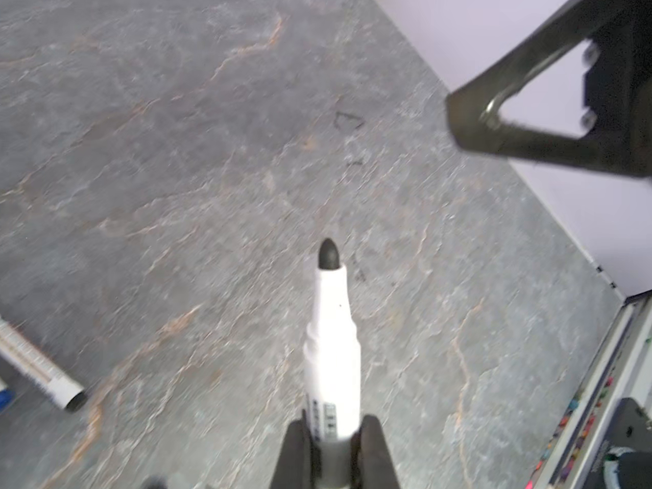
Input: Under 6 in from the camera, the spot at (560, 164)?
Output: yes
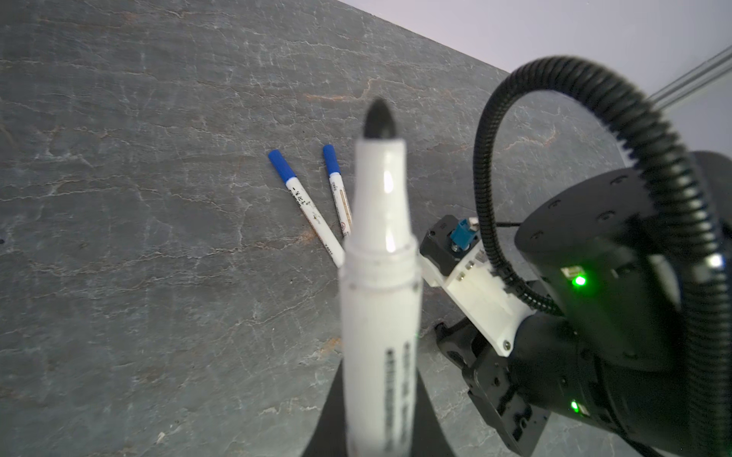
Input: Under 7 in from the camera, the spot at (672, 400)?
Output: yes
